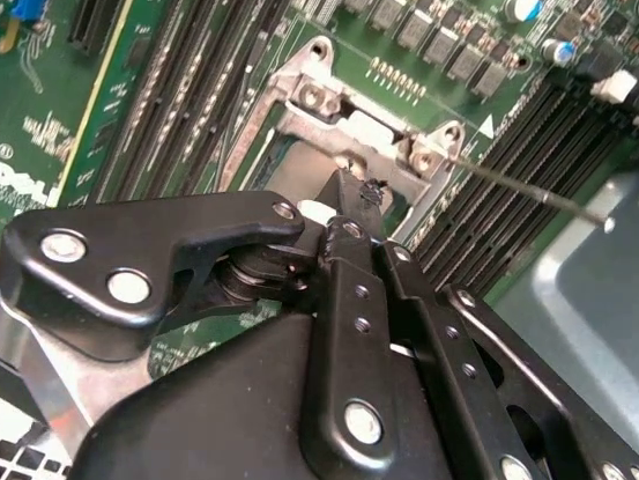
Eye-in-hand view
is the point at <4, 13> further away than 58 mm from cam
Yes.
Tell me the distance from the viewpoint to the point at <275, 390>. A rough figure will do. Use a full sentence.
From where the picture was taken, the point at <275, 390> is about 69 mm away.
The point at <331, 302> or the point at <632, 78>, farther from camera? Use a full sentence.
From the camera's viewpoint, the farther of the point at <331, 302> and the point at <632, 78> is the point at <632, 78>.
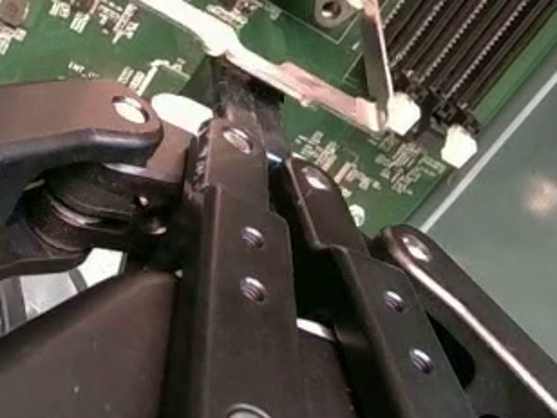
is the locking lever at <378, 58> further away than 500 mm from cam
No.
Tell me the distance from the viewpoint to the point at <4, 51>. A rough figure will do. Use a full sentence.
From where the picture was taken, the point at <4, 51> is about 193 mm away.
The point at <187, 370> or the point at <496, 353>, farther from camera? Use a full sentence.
From the camera's viewpoint, the farther of the point at <187, 370> and the point at <496, 353> is the point at <496, 353>.
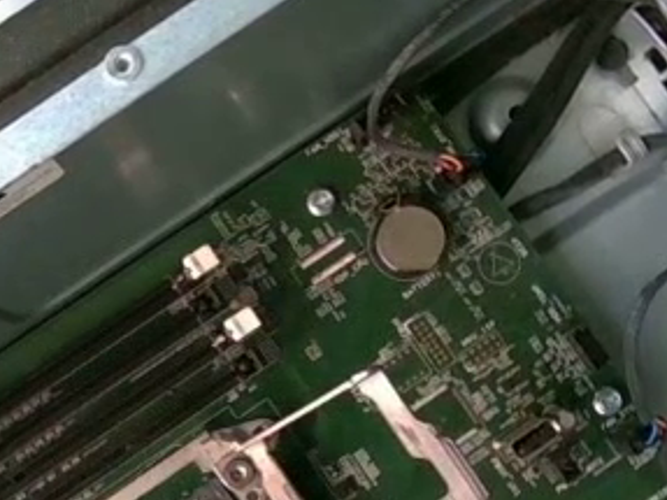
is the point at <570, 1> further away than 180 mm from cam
Yes.
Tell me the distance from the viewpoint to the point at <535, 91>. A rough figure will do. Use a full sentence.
From where the picture was taken, the point at <535, 91> is about 296 mm away.
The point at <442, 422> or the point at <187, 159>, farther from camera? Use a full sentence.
From the camera's viewpoint, the farther of the point at <442, 422> and the point at <187, 159> is the point at <442, 422>.
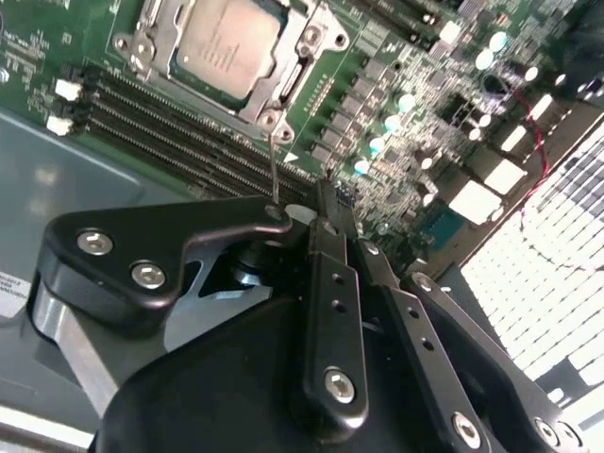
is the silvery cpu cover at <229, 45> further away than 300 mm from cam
No.
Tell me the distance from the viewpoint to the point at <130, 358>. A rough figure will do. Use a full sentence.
From where the picture was taken, the point at <130, 358> is about 65 mm away.
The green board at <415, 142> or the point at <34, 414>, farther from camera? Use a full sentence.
From the camera's viewpoint, the farther of the green board at <415, 142> and the point at <34, 414> is the green board at <415, 142>.
